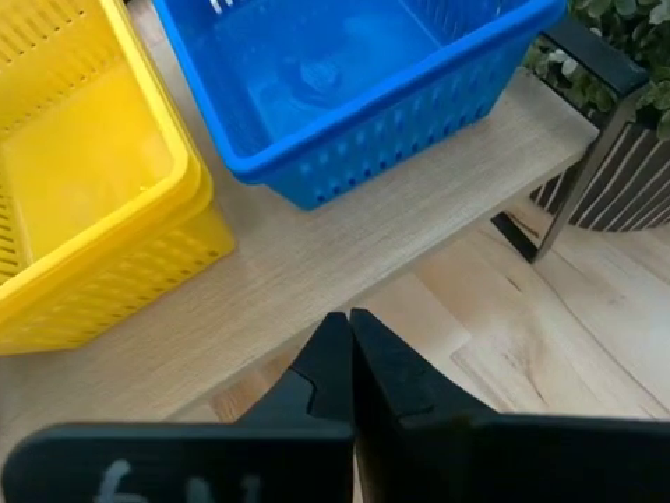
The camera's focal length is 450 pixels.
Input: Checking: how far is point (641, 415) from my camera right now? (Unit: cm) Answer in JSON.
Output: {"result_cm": 27.9}
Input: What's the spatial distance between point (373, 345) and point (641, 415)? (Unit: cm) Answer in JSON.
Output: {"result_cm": 27.3}
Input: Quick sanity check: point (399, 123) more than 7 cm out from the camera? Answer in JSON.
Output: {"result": true}
